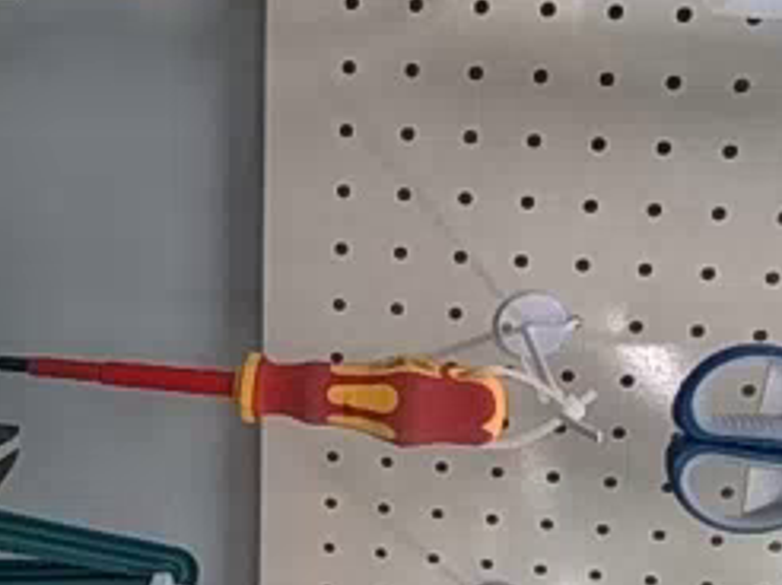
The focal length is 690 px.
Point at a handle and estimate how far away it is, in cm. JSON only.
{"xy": [418, 402], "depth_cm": 24.8}
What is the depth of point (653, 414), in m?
0.34
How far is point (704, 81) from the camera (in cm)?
30.0
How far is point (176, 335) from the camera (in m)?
0.39
